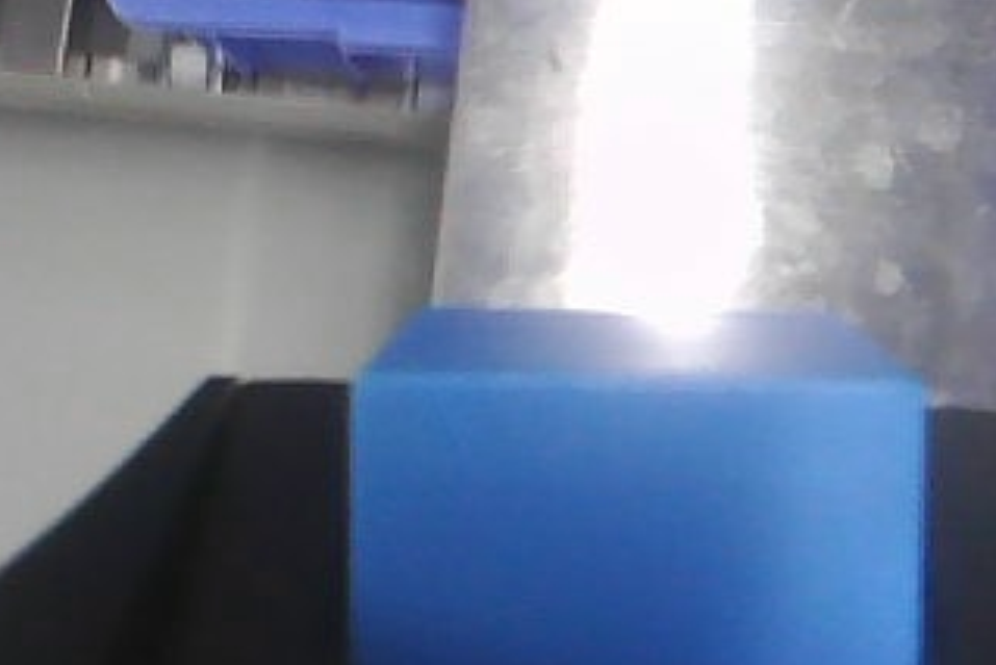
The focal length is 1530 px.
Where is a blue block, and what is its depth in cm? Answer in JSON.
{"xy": [638, 544], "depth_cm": 9.1}
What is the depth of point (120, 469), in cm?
10.0
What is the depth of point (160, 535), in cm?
9.1
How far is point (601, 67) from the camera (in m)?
0.328
